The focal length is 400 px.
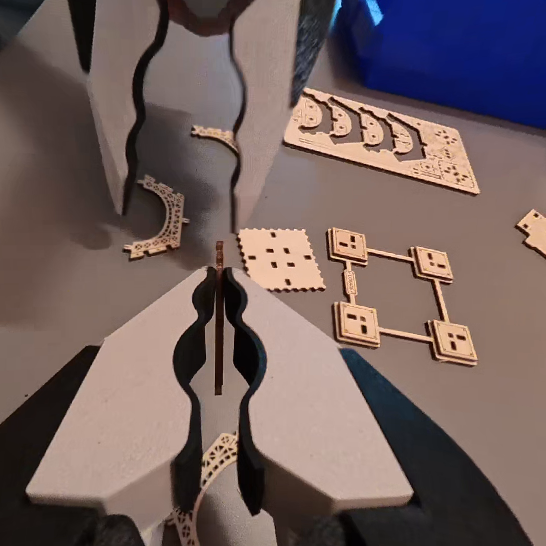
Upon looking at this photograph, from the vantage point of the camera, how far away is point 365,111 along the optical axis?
1.278 feet

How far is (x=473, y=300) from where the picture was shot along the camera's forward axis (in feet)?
0.92

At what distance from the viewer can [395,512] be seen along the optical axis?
6.2 cm

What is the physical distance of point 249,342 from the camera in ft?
0.32

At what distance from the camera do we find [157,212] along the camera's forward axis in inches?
9.51

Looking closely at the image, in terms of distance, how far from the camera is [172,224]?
23.6 cm

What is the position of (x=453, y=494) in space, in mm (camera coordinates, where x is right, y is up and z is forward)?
(28, -36, 66)

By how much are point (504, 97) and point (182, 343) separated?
17.98 inches

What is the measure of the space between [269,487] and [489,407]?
202mm

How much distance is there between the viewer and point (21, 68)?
28.5cm

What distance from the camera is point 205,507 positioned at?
15.3cm

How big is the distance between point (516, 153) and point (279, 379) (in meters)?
0.42

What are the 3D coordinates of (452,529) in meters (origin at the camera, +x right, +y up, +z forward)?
(0.026, -0.038, 0.061)
